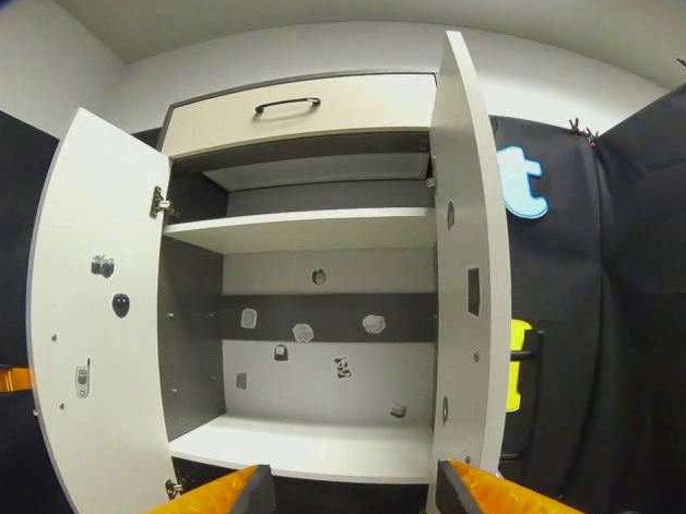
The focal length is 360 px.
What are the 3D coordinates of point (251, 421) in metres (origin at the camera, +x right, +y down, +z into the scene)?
(-0.101, 0.198, 0.328)

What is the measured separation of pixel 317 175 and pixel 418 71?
0.513ft

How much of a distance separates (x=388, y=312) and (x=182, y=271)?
21.1cm

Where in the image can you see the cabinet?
(304, 346)

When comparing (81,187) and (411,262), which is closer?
(81,187)

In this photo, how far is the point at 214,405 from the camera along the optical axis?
33.6 centimetres

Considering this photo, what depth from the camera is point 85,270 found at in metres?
0.187

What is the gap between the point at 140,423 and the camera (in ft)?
0.703

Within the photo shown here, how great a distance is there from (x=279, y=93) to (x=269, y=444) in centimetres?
35.1

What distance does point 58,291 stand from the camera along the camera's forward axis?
0.531ft

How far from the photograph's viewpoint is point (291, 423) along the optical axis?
0.329m

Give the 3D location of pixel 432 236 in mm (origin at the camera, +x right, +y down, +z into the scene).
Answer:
(78, -22, 303)

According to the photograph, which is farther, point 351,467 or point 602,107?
point 602,107

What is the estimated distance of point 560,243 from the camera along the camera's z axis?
0.440 metres

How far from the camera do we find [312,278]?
0.373 meters

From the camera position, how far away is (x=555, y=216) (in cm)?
44.9

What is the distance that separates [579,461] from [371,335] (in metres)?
0.413

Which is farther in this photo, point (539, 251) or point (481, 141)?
point (539, 251)
